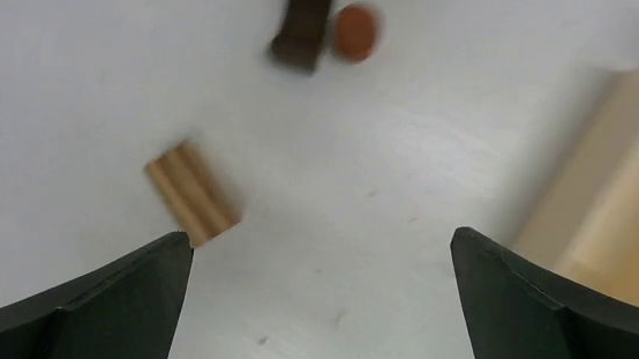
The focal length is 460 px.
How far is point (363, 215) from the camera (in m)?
0.31
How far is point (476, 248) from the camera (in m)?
0.12
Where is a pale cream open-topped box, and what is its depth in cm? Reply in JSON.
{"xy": [615, 223], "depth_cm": 30.5}
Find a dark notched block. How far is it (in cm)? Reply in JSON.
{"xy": [297, 44], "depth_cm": 28.0}
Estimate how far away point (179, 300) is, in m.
0.14
